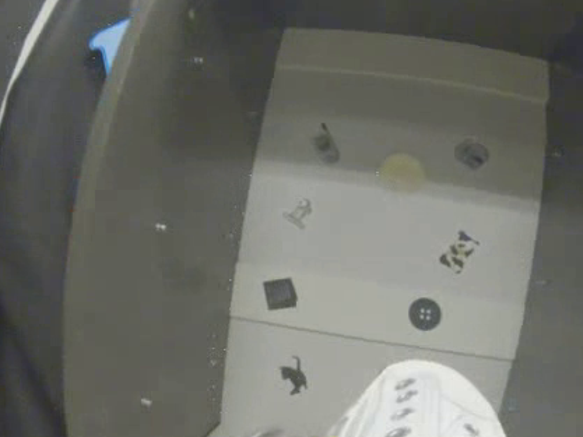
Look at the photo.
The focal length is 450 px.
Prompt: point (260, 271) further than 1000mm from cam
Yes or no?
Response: no

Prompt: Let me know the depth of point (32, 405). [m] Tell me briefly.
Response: Point (32, 405) appears at a camera distance of 0.798m.

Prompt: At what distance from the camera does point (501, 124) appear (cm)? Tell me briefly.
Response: The distance between the lens and point (501, 124) is 51.9cm.

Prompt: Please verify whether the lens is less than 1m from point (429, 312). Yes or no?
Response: yes

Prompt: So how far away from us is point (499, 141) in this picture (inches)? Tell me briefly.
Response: Seen from the camera, point (499, 141) lies at a depth of 20.3in.

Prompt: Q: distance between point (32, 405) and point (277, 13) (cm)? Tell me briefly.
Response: The real-world distance between point (32, 405) and point (277, 13) is approximately 98.2cm.

